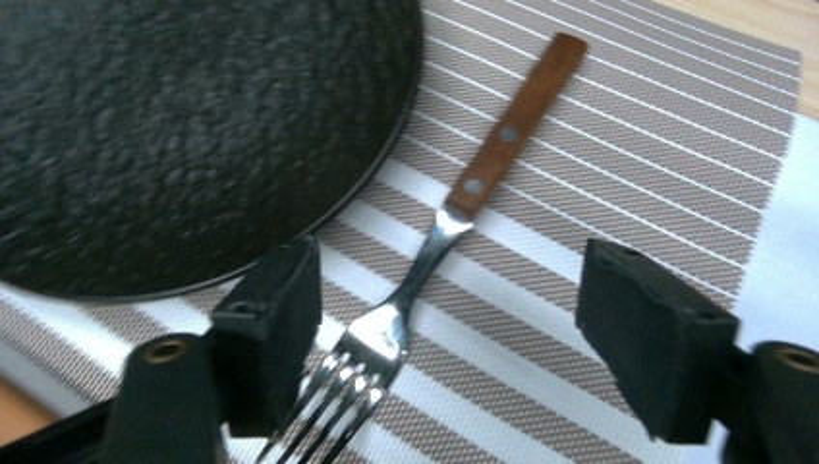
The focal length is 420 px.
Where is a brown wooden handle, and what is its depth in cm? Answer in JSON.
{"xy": [485, 173], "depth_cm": 16.5}
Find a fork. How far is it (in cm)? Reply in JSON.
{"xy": [356, 372], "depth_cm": 15.2}
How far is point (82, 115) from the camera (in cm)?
18.0
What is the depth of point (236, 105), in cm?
17.9
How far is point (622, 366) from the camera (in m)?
0.09
